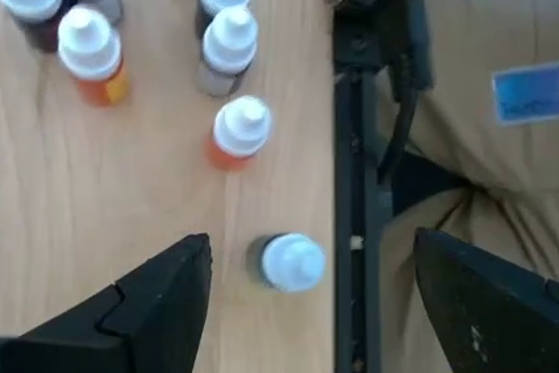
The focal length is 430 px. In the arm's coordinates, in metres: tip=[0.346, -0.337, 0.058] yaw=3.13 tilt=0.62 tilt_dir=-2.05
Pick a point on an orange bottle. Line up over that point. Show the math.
Orange bottle: pixel (90, 41)
Where the gripper would land: (276, 243)
Error right in the image: about -0.058 m
Error up in the image: about 0.055 m
Image right, in the arm's axes = (cos(yaw), sin(yaw)) = (cos(3.13), sin(3.13)) = (-1.000, 0.012)
Image up, in the arm's axes = (-sin(yaw), cos(yaw)) = (-0.012, -1.000)
Move = error right * image right + error up * image up = -0.058 * (-1.000, 0.012) + 0.055 * (-0.012, -1.000) = (0.057, -0.056) m
New position = tip + move = (0.346, -0.337) + (0.057, -0.056) = (0.403, -0.393) m
Distance to move = sqrt(0.057^2 + (-0.056)^2) = 0.080 m
Lined up to begin with (within 0.02 m)? 0.080 >= 0.02, so no
